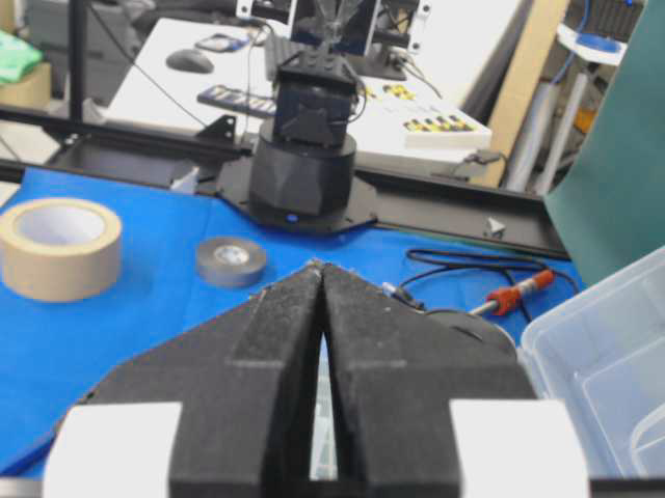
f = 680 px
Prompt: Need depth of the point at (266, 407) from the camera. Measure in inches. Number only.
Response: 3.1

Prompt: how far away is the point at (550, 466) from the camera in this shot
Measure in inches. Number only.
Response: 2.9

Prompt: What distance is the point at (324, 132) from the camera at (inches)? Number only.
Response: 27.9

